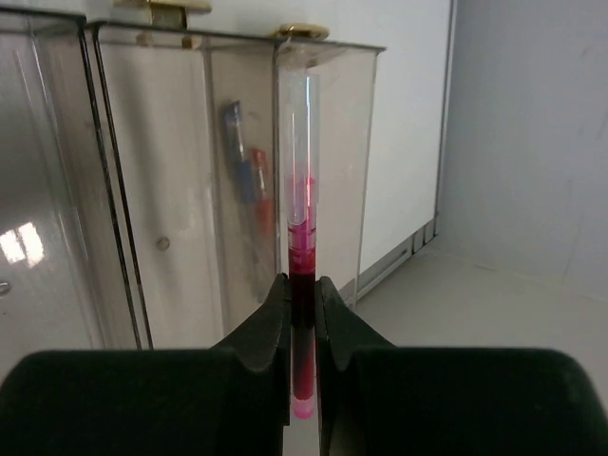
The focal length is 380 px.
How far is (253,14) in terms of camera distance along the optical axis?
0.23 meters

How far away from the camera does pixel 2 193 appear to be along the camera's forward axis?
6.40 inches

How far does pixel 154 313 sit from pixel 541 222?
0.46 meters

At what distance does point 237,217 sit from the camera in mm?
256

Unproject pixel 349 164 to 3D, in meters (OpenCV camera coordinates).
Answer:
(0.034, -0.060, 0.334)

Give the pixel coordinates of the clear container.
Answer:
(161,190)

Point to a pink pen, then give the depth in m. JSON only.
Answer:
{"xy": [301, 223], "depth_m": 0.124}

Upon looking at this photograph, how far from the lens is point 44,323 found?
0.626 feet

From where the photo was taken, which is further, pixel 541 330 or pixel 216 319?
pixel 541 330

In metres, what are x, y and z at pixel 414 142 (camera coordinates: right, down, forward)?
(0.112, -0.097, 0.404)

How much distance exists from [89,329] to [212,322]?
0.08m

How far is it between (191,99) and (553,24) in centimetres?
38.7

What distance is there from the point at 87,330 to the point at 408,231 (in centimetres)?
35.4

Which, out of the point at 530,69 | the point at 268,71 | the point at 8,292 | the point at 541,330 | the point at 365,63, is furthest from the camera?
the point at 541,330

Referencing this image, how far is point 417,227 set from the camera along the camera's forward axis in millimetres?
472

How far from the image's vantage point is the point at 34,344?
19.0cm

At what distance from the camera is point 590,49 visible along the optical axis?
1.215 feet

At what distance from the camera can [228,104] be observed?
22.8 centimetres

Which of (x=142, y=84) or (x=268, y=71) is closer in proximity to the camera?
(x=142, y=84)

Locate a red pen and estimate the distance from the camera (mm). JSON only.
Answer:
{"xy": [264, 208], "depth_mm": 270}
